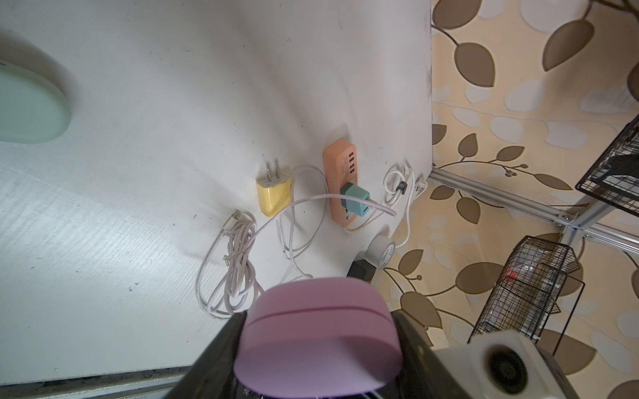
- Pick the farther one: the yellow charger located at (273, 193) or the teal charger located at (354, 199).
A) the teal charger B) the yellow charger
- A)
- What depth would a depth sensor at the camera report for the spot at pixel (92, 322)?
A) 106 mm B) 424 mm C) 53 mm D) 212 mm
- D)
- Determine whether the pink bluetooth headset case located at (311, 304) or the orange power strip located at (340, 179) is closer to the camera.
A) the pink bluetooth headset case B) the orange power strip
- A)
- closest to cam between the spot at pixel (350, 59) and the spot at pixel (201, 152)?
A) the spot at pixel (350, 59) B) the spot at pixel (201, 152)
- B)
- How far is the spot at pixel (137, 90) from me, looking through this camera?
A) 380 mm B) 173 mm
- B)
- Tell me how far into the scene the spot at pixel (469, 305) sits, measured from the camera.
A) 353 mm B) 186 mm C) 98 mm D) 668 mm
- D)
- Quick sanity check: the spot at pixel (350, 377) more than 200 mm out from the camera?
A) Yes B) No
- B)
